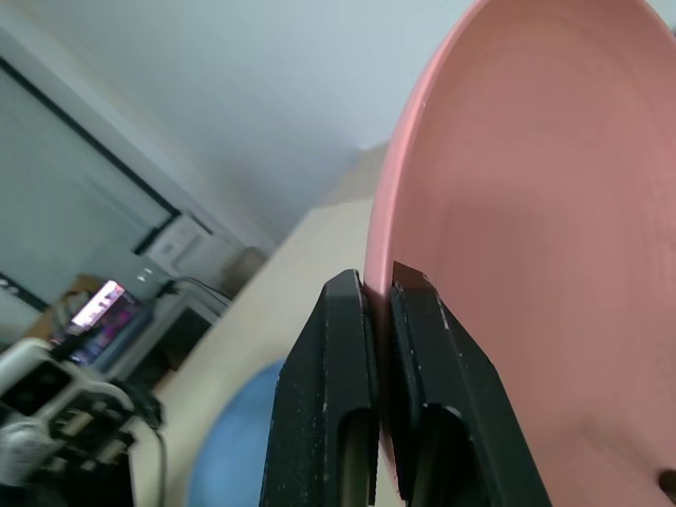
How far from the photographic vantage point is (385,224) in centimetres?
8.1

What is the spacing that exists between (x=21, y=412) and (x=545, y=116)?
14.61 inches

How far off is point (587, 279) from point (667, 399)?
0.05 m

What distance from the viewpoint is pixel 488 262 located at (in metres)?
0.13

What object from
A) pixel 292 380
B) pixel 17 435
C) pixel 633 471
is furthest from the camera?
pixel 17 435

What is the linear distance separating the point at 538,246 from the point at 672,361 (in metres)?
0.08

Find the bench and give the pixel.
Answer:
(264, 316)

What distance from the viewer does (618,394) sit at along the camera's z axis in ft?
0.50

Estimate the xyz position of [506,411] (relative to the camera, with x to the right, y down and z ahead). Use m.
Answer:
(0.026, 0.023, 0.061)

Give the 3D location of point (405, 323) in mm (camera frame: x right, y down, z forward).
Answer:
(13, 12, 72)

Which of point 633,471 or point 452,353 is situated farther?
point 633,471

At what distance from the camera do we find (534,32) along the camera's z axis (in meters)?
0.13

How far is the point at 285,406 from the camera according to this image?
62 mm

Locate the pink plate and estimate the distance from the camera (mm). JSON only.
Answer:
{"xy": [539, 232], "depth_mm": 146}

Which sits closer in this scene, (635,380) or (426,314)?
(426,314)

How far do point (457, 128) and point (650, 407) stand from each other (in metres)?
0.13

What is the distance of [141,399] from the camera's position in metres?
0.34

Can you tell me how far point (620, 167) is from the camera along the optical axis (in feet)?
0.55

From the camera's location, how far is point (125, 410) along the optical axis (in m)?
0.33

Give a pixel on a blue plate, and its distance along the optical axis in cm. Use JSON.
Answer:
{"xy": [236, 448], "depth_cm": 47.5}
